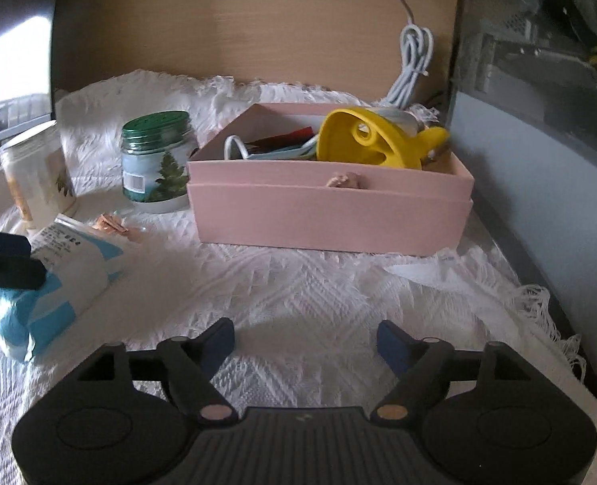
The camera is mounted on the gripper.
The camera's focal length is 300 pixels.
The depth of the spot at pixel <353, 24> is 333 millimetres.
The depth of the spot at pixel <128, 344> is 142 millimetres.
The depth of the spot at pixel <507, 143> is 202 millimetres.
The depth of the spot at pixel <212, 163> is 185 millimetres.
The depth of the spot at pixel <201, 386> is 64 millimetres.
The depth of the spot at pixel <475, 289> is 164 millimetres.
